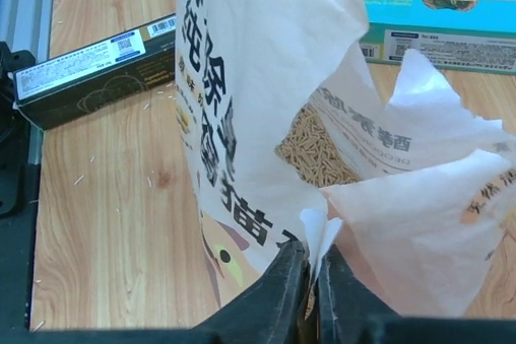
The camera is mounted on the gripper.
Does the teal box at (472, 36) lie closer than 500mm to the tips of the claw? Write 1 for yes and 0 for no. 1
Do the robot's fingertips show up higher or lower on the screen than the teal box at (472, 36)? lower
